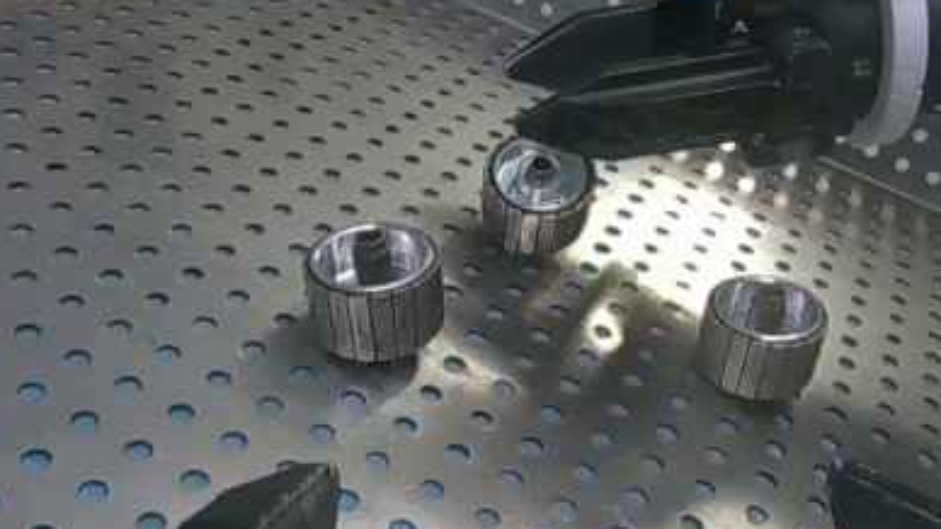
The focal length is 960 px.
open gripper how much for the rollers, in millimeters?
35 millimetres.
